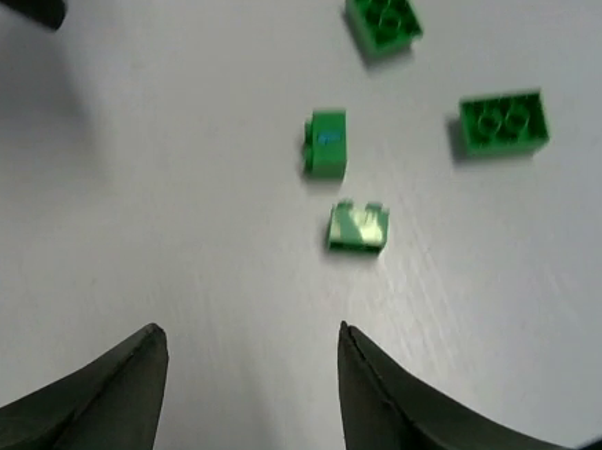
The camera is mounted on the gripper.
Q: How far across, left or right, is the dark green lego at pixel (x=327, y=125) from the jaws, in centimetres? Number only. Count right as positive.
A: 3.5
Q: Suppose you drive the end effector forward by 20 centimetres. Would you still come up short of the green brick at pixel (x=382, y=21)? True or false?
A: True.
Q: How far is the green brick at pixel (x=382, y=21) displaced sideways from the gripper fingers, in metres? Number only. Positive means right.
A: 0.071
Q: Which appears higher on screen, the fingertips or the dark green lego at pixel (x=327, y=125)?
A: The dark green lego at pixel (x=327, y=125).
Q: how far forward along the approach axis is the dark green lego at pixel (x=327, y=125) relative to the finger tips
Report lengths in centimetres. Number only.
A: 18.1
